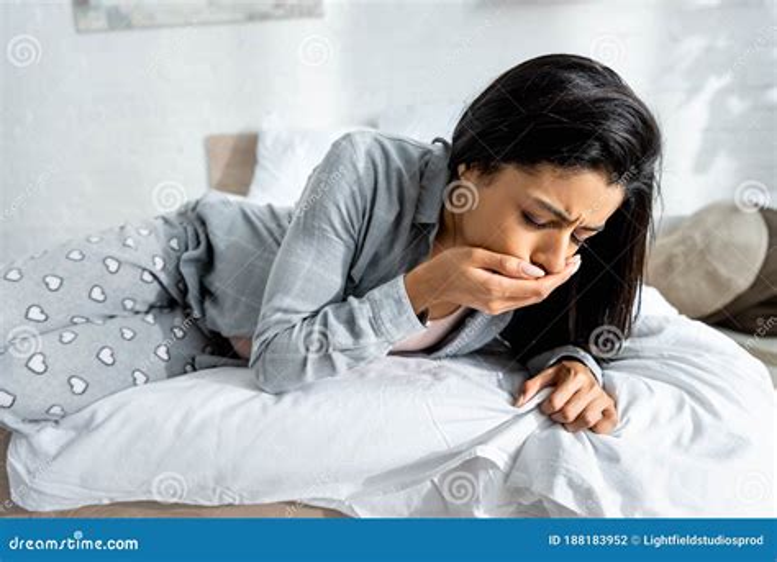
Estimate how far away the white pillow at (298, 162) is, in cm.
136.0
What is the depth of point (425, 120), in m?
1.272
